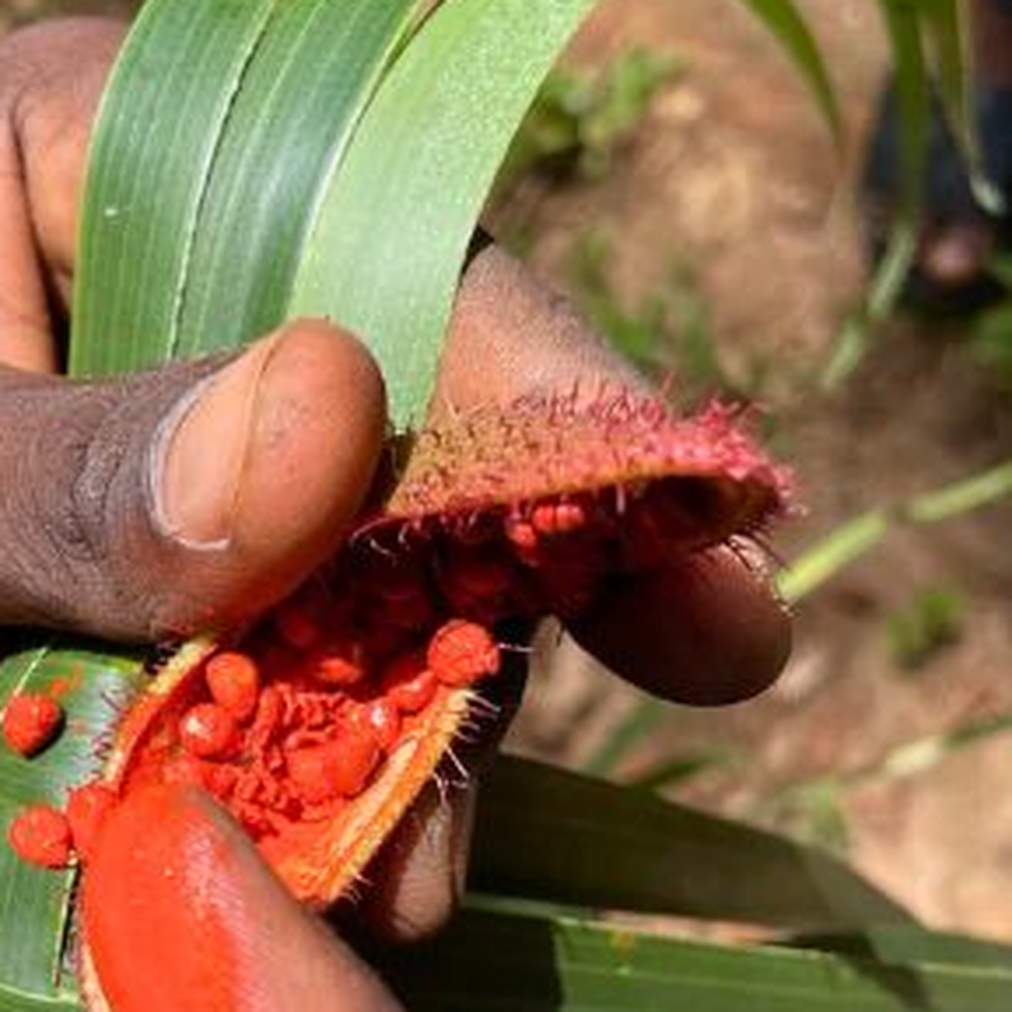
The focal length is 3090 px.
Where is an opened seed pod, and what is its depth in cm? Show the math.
Pixel: (414, 642)
Edges: (78, 957), (716, 404)
Apparent span = √((716 − 78)² + (957 − 404)²) = 844 px
Real span ≈ 5.2 cm
Distance = focal length × real span ÷ apparent span = 3090 × 5.2 ÷ 844 = 19.0 cm
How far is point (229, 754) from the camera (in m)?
0.195
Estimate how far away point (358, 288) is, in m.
0.199
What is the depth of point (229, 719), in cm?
19.3
